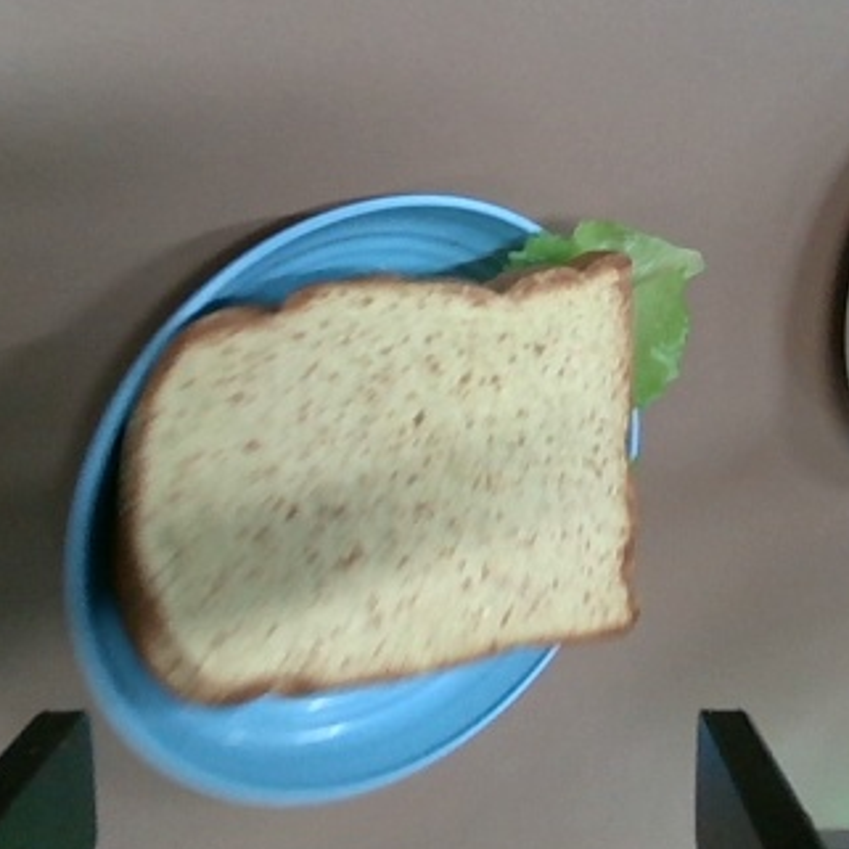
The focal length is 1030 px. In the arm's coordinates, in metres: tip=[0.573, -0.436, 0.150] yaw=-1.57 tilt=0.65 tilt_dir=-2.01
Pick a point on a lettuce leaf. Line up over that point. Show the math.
Lettuce leaf: pixel (662, 265)
Spot straight below the gripper: (139, 450)
Offset right in the picture ≈ 0.179 m
Offset up in the picture ≈ 0.020 m
Picture right, in the arm's axes = (cos(yaw), sin(yaw)) = (cos(-1.57), sin(-1.57)) = (0.001, -1.000)
Picture up, in the arm's axes = (-sin(yaw), cos(yaw)) = (1.000, 0.001)
Move = offset right · picture right + offset up · picture up = 0.179 · (0.001, -1.000) + 0.020 · (1.000, 0.001) = (0.020, -0.179) m
New position = tip + move = (0.573, -0.436) + (0.020, -0.179) = (0.593, -0.615) m
Length of the move = √(0.020² + (-0.179)²) = 0.180 m
Already lined up (within 0.02 m)? 0.180 ≥ 0.02, so no
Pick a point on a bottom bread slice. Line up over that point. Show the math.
Bottom bread slice: pixel (376, 490)
Spot straight below the gripper: (139, 450)
Offset right in the picture ≈ 0.064 m
Offset up in the picture ≈ -0.028 m
Picture right, in the arm's axes = (cos(yaw), sin(yaw)) = (cos(-1.57), sin(-1.57)) = (0.001, -1.000)
Picture up, in the arm's axes = (-sin(yaw), cos(yaw)) = (1.000, 0.001)
Move = offset right · picture right + offset up · picture up = 0.064 · (0.001, -1.000) + (-0.028) · (1.000, 0.001) = (-0.028, -0.064) m
New position = tip + move = (0.573, -0.436) + (-0.028, -0.064) = (0.545, -0.500) m
Length of the move = √((-0.028)² + (-0.064)²) = 0.070 m
Already lined up (within 0.02 m)? 0.070 ≥ 0.02, so no
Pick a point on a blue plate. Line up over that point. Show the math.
Blue plate: pixel (334, 744)
Spot straight below the gripper: (139, 450)
Offset right in the picture ≈ 0.054 m
Offset up in the picture ≈ -0.132 m
Picture right, in the arm's axes = (cos(yaw), sin(yaw)) = (cos(-1.57), sin(-1.57)) = (0.001, -1.000)
Picture up, in the arm's axes = (-sin(yaw), cos(yaw)) = (1.000, 0.001)
Move = offset right · picture right + offset up · picture up = 0.054 · (0.001, -1.000) + (-0.132) · (1.000, 0.001) = (-0.132, -0.054) m
New position = tip + move = (0.573, -0.436) + (-0.132, -0.054) = (0.441, -0.490) m
Length of the move = √((-0.132)² + (-0.054)²) = 0.143 m
Already lined up (within 0.02 m)? 0.143 ≥ 0.02, so no
